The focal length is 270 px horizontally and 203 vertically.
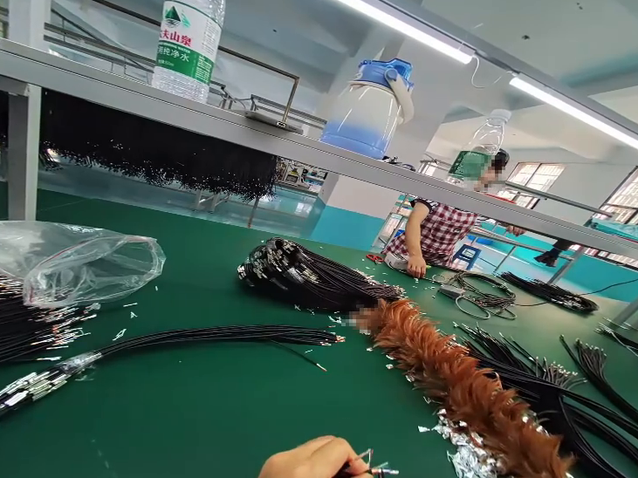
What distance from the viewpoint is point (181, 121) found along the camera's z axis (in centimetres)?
36.1

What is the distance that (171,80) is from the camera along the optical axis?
1.234ft

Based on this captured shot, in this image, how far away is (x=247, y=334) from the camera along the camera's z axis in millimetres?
487

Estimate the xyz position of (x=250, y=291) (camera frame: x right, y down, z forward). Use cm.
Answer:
(-16.2, 16.8, 67.1)

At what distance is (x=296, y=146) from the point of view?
0.387 m

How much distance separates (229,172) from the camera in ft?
5.934

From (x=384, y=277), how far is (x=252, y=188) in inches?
53.48

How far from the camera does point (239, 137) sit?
1.229ft

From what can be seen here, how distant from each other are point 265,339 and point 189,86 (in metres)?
0.531

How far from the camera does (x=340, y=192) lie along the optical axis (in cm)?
206.3

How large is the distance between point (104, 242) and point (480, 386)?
755 millimetres

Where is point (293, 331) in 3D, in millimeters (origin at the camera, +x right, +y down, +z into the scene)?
(-47, 240, 532)

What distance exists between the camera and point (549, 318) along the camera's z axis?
1119 millimetres

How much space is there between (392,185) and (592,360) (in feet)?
3.326

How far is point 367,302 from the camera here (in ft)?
2.283

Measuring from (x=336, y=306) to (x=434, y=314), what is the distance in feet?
1.169

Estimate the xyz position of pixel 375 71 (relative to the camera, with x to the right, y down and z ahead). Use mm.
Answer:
(86, -335, 413)

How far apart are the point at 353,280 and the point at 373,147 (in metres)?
0.529
